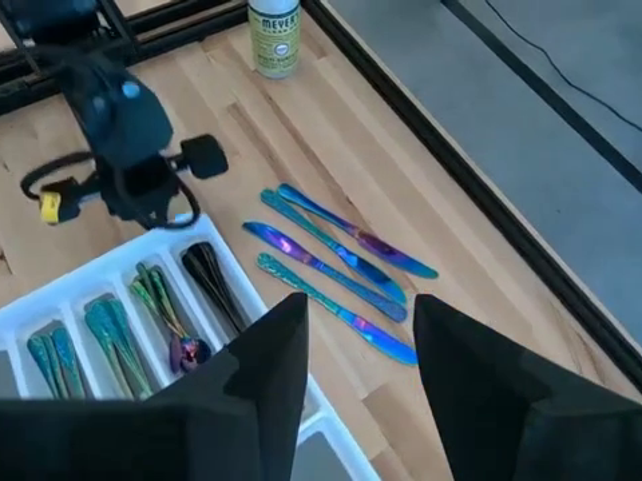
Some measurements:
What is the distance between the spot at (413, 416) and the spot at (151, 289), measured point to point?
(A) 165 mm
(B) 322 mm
B
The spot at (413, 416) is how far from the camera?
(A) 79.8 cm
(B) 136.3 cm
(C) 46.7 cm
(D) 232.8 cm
C
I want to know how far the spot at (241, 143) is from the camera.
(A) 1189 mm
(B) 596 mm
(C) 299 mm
B
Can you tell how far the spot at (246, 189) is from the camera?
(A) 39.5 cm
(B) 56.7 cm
B
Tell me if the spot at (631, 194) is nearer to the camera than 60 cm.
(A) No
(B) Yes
A
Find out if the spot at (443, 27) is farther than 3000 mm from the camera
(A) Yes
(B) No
B
